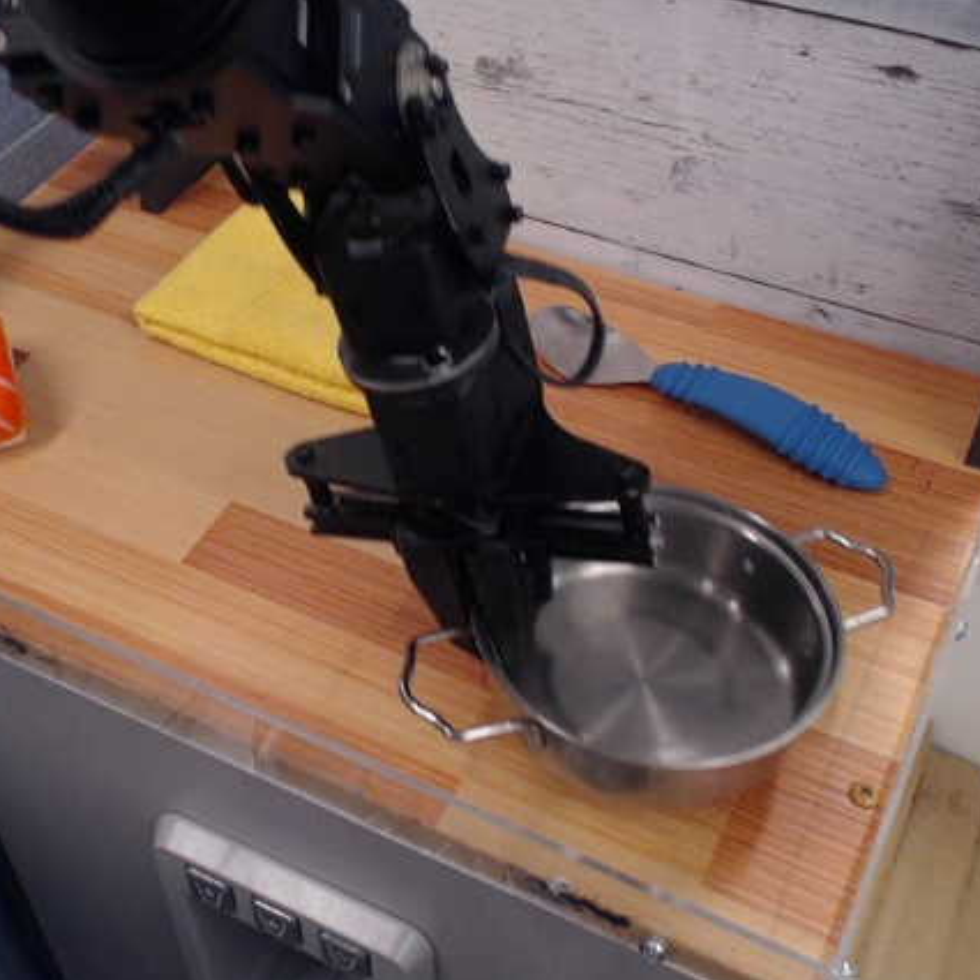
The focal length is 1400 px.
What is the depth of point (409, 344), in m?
0.33
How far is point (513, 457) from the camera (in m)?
0.37
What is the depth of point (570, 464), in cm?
36.2
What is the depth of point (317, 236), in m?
0.32
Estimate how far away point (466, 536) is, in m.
0.39
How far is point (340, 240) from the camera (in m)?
0.32
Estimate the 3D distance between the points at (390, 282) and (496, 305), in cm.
4.2
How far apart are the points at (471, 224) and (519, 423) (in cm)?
7.4
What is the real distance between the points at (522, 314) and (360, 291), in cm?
6.1
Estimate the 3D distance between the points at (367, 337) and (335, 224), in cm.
2.8
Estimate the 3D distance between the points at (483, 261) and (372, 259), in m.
0.03
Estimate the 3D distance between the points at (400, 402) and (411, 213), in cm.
5.0
